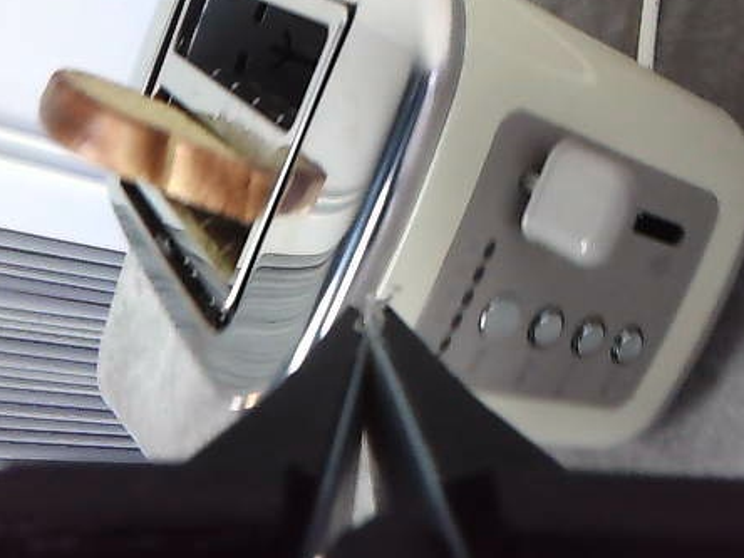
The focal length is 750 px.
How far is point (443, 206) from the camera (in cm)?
20.0
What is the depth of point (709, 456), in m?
0.291
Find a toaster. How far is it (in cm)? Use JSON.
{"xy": [537, 195], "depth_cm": 20.7}
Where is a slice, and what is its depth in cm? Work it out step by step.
Location: (181, 153)
Opposite edges: (40, 100), (270, 190)
Apparent size = √((270 - 40)² + (190 - 100)²) = 247 px
Actual size ≈ 8.1 cm
Distance from the camera = focal length × actual size / apparent size = 750 × 8.1 / 247 = 24.6 cm
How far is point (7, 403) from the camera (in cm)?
108.2
